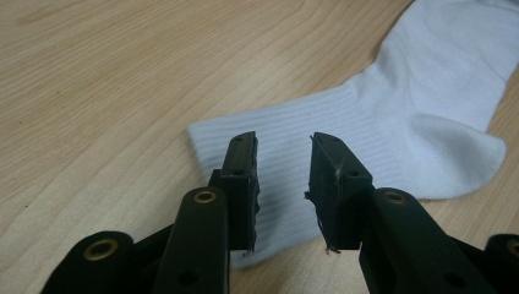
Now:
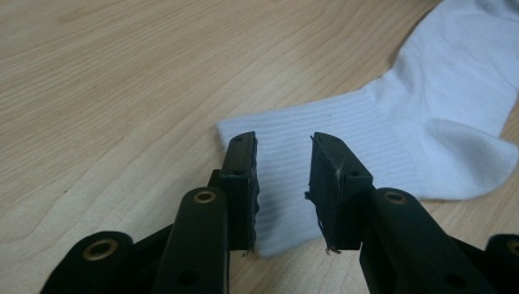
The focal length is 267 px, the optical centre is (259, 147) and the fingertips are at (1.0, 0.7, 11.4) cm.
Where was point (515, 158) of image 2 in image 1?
[502, 154]
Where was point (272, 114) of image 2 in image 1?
[248, 115]
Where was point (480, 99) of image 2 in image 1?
[467, 92]
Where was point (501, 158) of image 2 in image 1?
[487, 154]
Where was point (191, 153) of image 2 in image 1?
[162, 160]
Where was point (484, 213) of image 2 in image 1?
[471, 212]
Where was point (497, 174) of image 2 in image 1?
[484, 171]
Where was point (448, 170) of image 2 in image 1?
[434, 168]
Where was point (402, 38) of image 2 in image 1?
[386, 29]
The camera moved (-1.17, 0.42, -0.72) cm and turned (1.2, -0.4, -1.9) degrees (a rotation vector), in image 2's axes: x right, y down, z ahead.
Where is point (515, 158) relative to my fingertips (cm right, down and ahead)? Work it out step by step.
In image 1: (502, 154)
Lens distortion: small
Corrected for the turn = (502, 154) rotated by (-1.2, 0.4, 1.9) degrees = (505, 168)
Parallax in x = 505 - 515 = -10 px
Pixels from centre = 505 - 259 = 246 px
Depth = (focal length · move right - pixels from centre · move ahead) / parallax = (267 · (-1.17) - 246 · (-0.72)) / (-10) = (-312.39 - (-177.12)) / (-10) = -135.27 / (-10) = 13.5 cm
Right of the camera ≈ 13.1 cm
Down from the camera ≈ 0.6 cm
From the fingertips = (right, down, depth) - fingertips = (13.1, 0.6, 13.5) - (1.0, 0.7, 11.4) = (12.1, -0.1, 2.1) cm
Between the fingers? no
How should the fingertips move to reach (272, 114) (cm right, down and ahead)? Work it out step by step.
In image 1: (248, 115)
Lens distortion: small
Corrected for the turn = (248, 115) rotated by (-1.2, 0.4, 1.9) degrees = (251, 120)
Parallax in x = 251 - 272 = -21 px
Pixels from centre = 251 - 259 = -8 px
Depth = (focal length · move right - pixels from centre · move ahead) / parallax = (267 · (-1.17) - (-8) · (-0.72)) / (-21) = (-312.39 - 5.76) / (-21) = -318.15 / (-21) = 15.1 cm
Right of the camera = (x - centre x) · depth / focal length = (272 - 259) · 15.1 / 267 = 0.7 cm
Down from the camera = (y - centre y) · depth / focal length = (114 - 147) · 15.1 / 267 = -1.9 cm
From the fingertips = (right, down, depth) - fingertips = (0.7, -1.9, 15.1) - (1.0, 0.7, 11.4) = (-0.3, -2.6, 3.7) cm
Between the fingers? no
